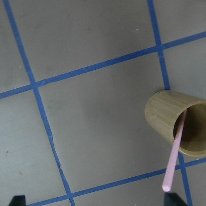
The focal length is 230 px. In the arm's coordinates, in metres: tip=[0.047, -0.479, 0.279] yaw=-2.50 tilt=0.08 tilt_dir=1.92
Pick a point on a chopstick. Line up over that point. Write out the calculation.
Chopstick: at (174, 156)
Spot straight below the gripper: (86, 122)
Offset right in the image ≈ 0.107 m
Offset up in the image ≈ -0.014 m
Image right, in the arm's axes = (cos(yaw), sin(yaw)) = (cos(-2.50), sin(-2.50)) = (-0.801, -0.598)
Image up, in the arm's axes = (-sin(yaw), cos(yaw)) = (0.598, -0.801)
Move = offset right × image right + offset up × image up = 0.107 × (-0.801, -0.598) + (-0.014) × (0.598, -0.801) = (-0.094, -0.053) m
Goal = tip + move = (0.047, -0.479) + (-0.094, -0.053) = (-0.047, -0.532) m
Distance to move = √((-0.094)² + (-0.053)²) = 0.108 m
Lined up to begin with (within 0.02 m)? 0.108 ≥ 0.02, so no
